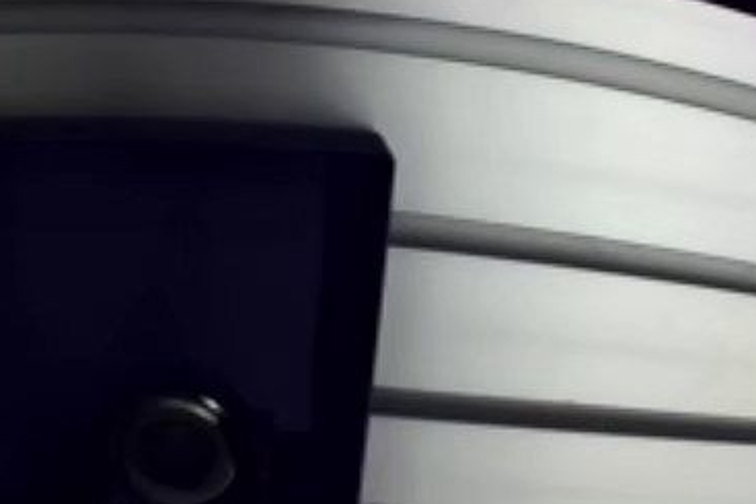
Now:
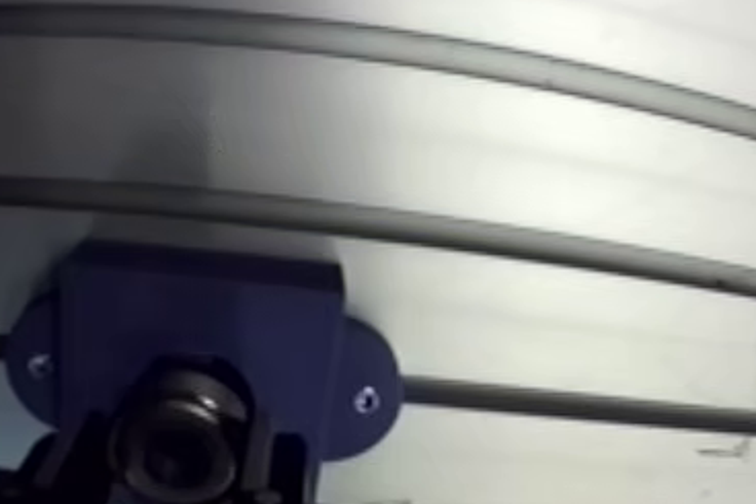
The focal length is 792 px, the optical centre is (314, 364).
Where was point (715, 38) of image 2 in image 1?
out of view
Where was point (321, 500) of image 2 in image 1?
out of view
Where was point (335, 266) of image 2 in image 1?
out of view
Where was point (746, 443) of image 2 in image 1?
out of view
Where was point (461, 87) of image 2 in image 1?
out of view
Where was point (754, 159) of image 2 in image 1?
out of view
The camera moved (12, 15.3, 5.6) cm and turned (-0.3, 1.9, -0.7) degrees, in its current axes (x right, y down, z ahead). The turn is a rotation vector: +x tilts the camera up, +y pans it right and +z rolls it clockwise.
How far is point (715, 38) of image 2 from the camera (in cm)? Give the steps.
Same point in image 1: out of view, so can't triangulate
Depth by eye: about 19.2 cm
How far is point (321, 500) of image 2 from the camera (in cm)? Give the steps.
Same point in image 1: out of view, so can't triangulate
Depth by eye: about 25.5 cm
